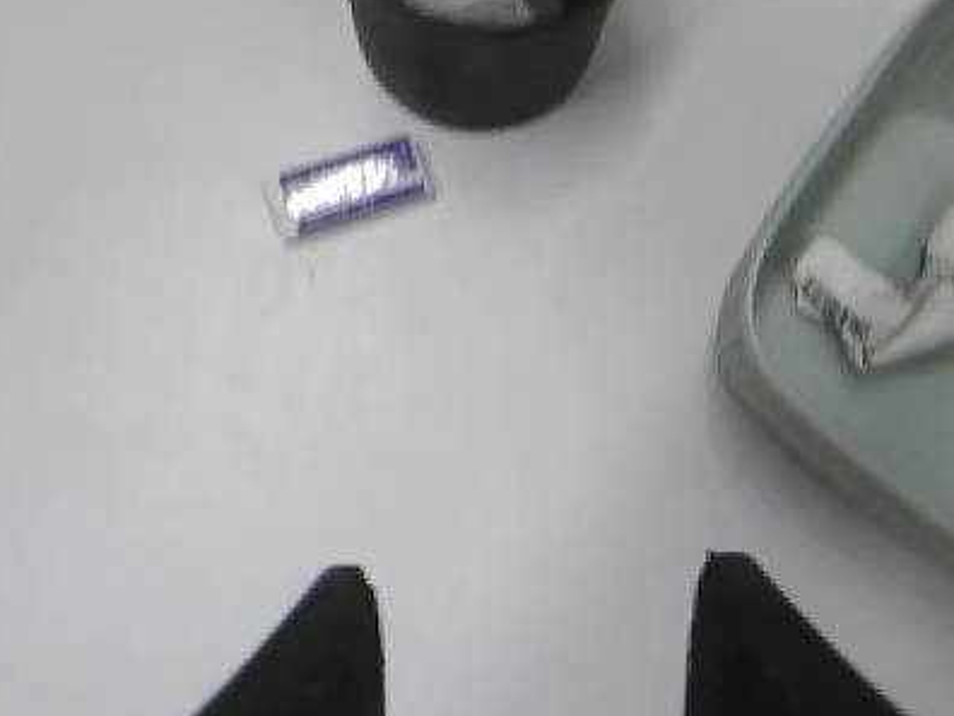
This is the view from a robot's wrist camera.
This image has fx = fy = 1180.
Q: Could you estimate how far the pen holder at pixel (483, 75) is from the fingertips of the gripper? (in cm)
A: Right now, the pen holder at pixel (483, 75) is 24.0 cm from the gripper tips.
